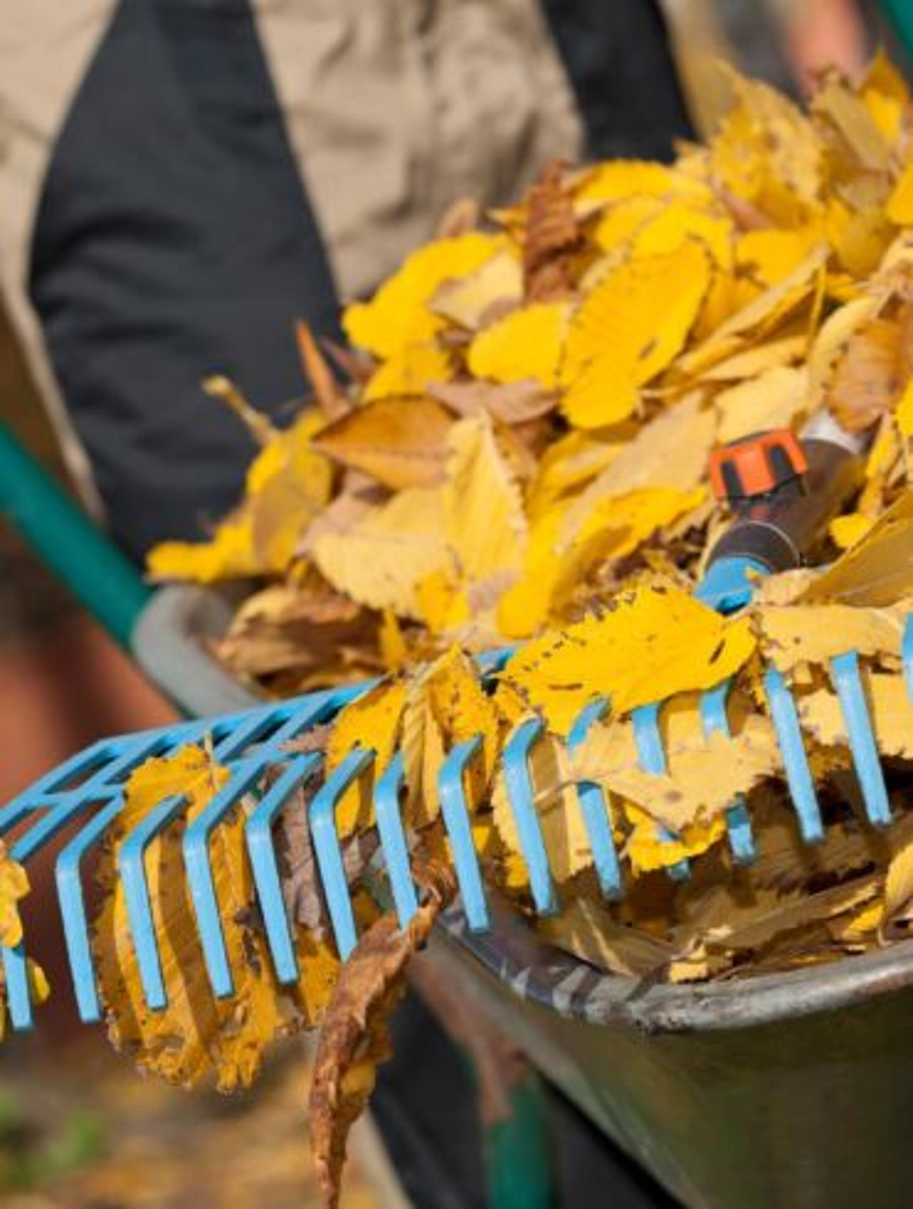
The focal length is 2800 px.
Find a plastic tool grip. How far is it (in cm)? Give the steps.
Position in the image: (783, 494)
Endpoints: (711, 558), (845, 442)
Apparent size = √((845 − 711)² + (558 − 442)²) = 177 px
Real size ≈ 7.1 cm
Distance from the camera = focal length × real size / apparent size = 2800 × 7.1 / 177 = 112.3 cm
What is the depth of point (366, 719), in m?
1.013
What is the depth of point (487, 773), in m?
0.975
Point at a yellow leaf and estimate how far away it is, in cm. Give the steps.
Position in the image: (178, 943)
Endpoints: (159, 758), (225, 1089)
Apparent size = √((225 − 159)² + (1089 − 758)²) = 338 px
Real size ≈ 11.9 cm
Distance from the camera = focal length × real size / apparent size = 2800 × 11.9 / 338 = 98.6 cm
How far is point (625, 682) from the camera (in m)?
0.967
